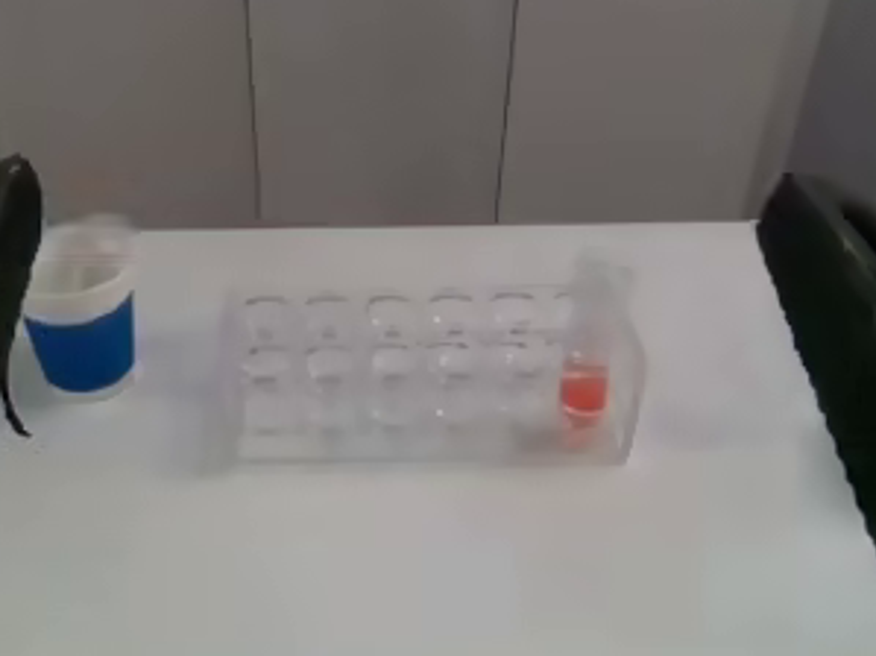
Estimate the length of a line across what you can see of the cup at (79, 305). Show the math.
Real span ≈ 10.6 cm
Endpoints: (79, 224), (79, 393)
Apparent span = 393 − 224 = 169 px
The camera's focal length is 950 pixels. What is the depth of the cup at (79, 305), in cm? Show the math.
Depth = focal length × real span / apparent span = 950 × 10.6 / 169 = 59.6 cm
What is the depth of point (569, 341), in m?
0.533
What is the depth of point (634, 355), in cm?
51.7
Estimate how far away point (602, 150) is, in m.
1.386
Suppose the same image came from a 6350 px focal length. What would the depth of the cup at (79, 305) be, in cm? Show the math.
Depth = focal length × real span / apparent span = 6350 × 10.6 / 169 = 398.3 cm
